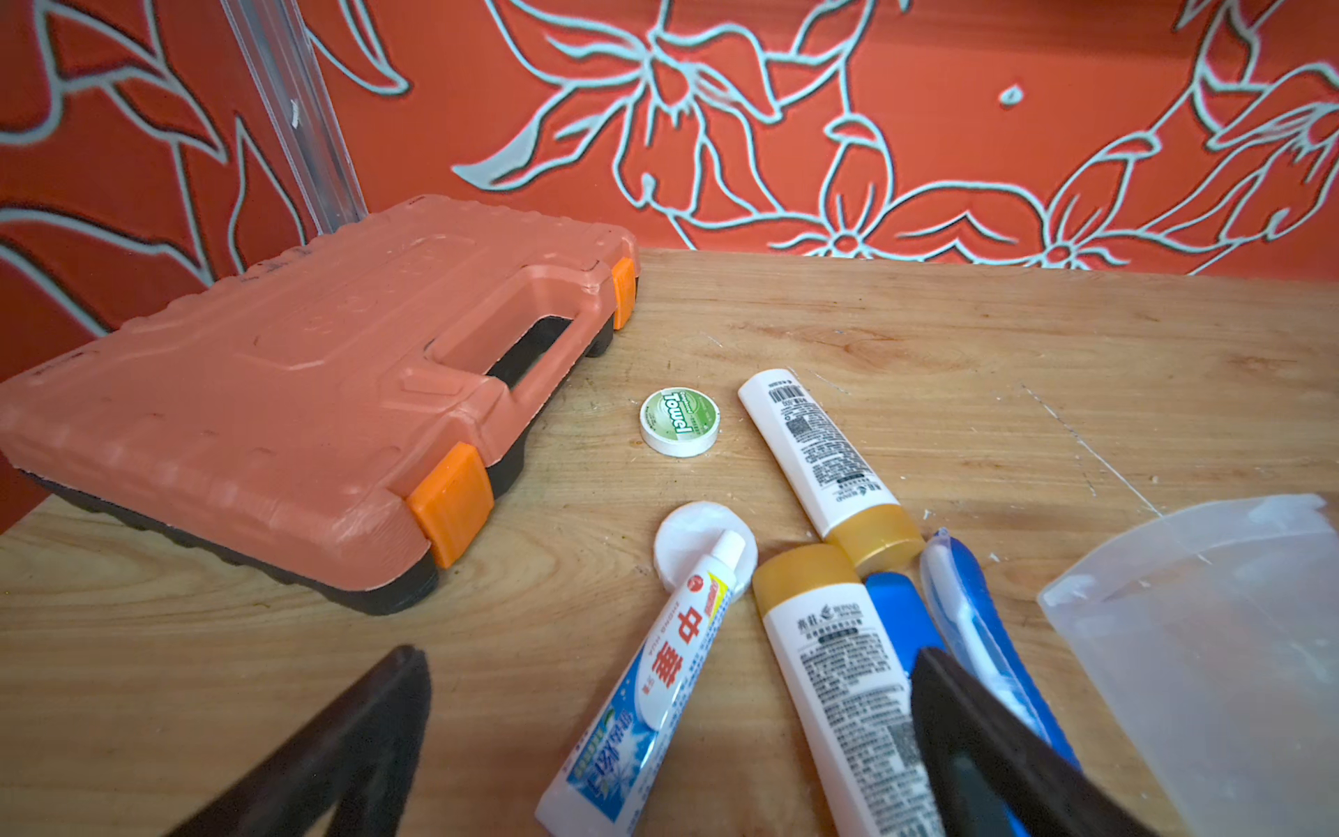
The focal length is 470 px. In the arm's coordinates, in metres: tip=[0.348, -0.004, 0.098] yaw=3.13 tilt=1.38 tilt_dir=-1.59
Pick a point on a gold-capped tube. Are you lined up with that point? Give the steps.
Gold-capped tube: at (819, 456)
Going straight down, the gripper lands at: (667, 805)
Error right in the picture ≈ 0.073 m
Error up in the picture ≈ 0.124 m
Picture right, in the arm's axes = (cos(yaw), sin(yaw)) = (cos(3.13), sin(3.13)) = (-1.000, 0.012)
Picture up, in the arm's axes = (-sin(yaw), cos(yaw)) = (-0.012, -1.000)
Move = error right · picture right + error up · picture up = 0.073 · (-1.000, 0.012) + 0.124 · (-0.012, -1.000) = (-0.074, -0.123) m
Target = tip + move = (0.348, -0.004) + (-0.074, -0.123) = (0.274, -0.127) m
Distance to move = √((-0.074)² + (-0.123)²) = 0.144 m
Lined up (within 0.02 m)? 0.144 ≥ 0.02, so no
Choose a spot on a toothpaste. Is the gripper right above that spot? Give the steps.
Toothpaste: at (653, 690)
Going straight down, the gripper lands at: (667, 805)
Error right in the picture ≈ -0.005 m
Error up in the picture ≈ 0.025 m
Picture right, in the arm's axes = (cos(yaw), sin(yaw)) = (cos(3.13), sin(3.13)) = (-1.000, 0.012)
Picture up, in the arm's axes = (-sin(yaw), cos(yaw)) = (-0.012, -1.000)
Move = error right · picture right + error up · picture up = -0.005 · (-1.000, 0.012) + 0.025 · (-0.012, -1.000) = (0.005, -0.025) m
Target = tip + move = (0.348, -0.004) + (0.005, -0.025) = (0.353, -0.029) m
Distance to move = √(0.005² + (-0.025)²) = 0.025 m
Lined up (within 0.02 m)? 0.025 ≥ 0.02, so no
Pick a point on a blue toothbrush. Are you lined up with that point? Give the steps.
Blue toothbrush: at (971, 623)
Going straight down, the gripper lands at: (667, 805)
Error right in the picture ≈ 0.116 m
Error up in the picture ≈ 0.050 m
Picture right, in the arm's axes = (cos(yaw), sin(yaw)) = (cos(3.13), sin(3.13)) = (-1.000, 0.012)
Picture up, in the arm's axes = (-sin(yaw), cos(yaw)) = (-0.012, -1.000)
Move = error right · picture right + error up · picture up = 0.116 · (-1.000, 0.012) + 0.050 · (-0.012, -1.000) = (-0.117, -0.049) m
Target = tip + move = (0.348, -0.004) + (-0.117, -0.049) = (0.231, -0.053) m
Distance to move = √((-0.117)² + (-0.049)²) = 0.127 m
Lined up (within 0.02 m)? 0.127 ≥ 0.02, so no
